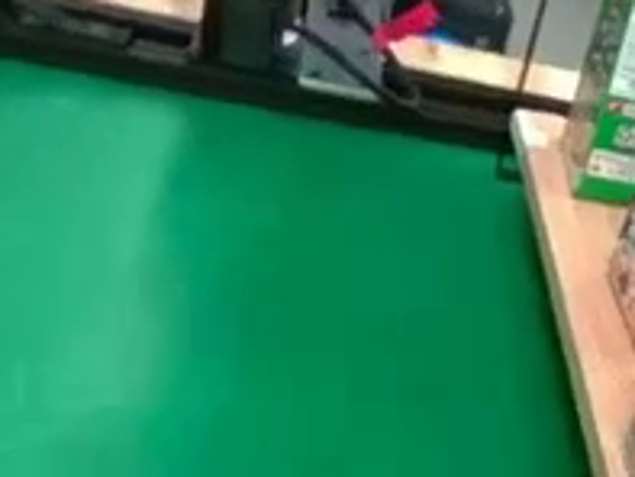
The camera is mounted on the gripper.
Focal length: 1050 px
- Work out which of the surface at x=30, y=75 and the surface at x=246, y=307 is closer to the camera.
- The surface at x=246, y=307.
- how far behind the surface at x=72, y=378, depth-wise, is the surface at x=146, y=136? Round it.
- Approx. 18 cm.
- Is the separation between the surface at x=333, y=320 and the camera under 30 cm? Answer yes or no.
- No.
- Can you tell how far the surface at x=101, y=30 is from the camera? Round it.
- Approx. 67 cm.
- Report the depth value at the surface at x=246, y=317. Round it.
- Approx. 48 cm.
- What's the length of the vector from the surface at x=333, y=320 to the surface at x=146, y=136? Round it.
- Approx. 18 cm.
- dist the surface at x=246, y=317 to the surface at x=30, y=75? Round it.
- Approx. 25 cm.
